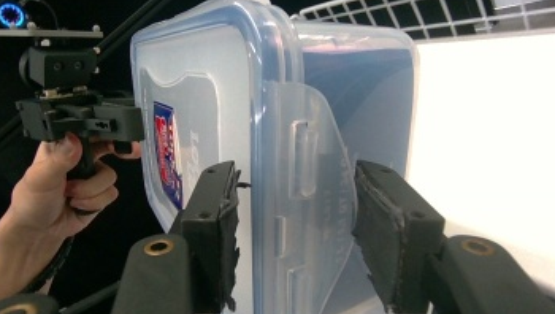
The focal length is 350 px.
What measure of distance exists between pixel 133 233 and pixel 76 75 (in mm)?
1077

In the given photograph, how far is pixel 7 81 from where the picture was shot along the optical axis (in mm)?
968

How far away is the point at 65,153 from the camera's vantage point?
262mm

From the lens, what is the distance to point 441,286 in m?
0.068

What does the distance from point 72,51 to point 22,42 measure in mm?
913

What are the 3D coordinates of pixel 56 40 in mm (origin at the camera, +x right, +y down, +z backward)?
(-190, -100, -291)

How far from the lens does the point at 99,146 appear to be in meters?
0.313

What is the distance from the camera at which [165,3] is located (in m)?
1.101

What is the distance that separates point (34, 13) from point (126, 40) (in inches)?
9.51

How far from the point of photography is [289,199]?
98 millimetres

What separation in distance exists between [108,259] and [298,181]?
1326 millimetres

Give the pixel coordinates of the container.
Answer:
[279,122]

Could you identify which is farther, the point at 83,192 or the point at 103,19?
the point at 103,19

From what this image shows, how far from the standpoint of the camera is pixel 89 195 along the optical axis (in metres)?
0.300

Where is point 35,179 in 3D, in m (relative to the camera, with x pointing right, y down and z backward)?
(-0.197, 0.019, -0.272)

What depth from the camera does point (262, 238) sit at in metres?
0.095

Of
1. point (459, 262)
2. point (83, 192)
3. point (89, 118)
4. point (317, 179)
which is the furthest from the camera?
point (83, 192)

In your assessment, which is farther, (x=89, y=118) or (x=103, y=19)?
(x=103, y=19)
